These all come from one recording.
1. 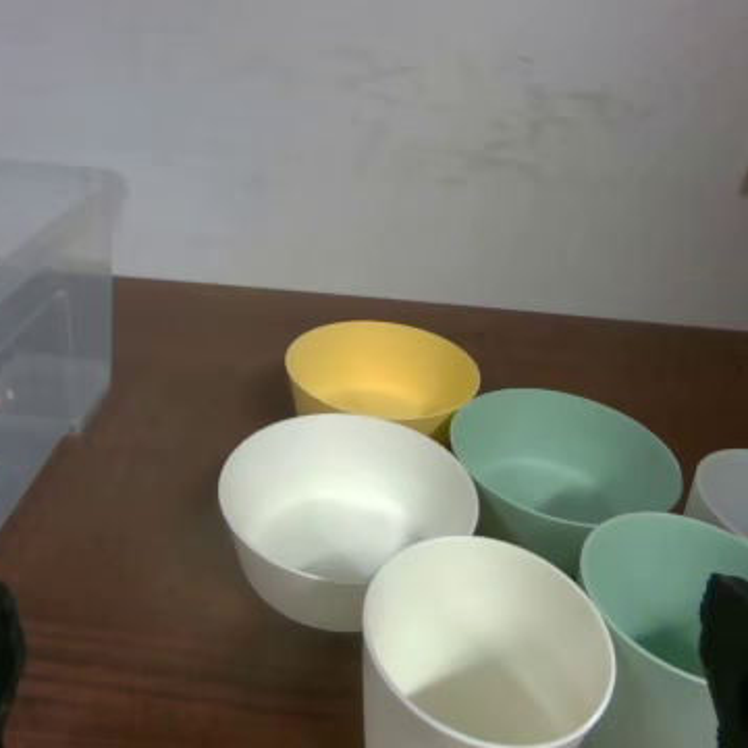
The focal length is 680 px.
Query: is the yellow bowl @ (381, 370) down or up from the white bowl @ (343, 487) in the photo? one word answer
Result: up
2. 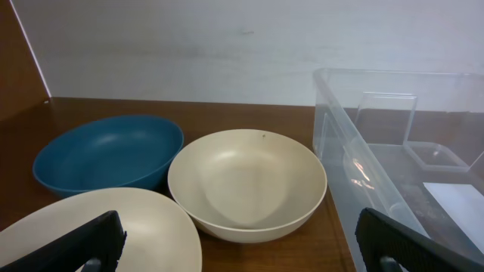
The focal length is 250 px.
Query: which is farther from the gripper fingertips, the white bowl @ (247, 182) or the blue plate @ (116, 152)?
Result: the blue plate
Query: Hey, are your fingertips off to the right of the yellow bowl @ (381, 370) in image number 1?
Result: no
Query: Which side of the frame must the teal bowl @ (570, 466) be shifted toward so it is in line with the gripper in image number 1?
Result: left
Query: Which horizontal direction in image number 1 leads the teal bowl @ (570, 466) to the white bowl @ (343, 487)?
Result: left
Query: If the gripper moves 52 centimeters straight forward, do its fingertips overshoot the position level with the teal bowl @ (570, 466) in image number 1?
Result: yes
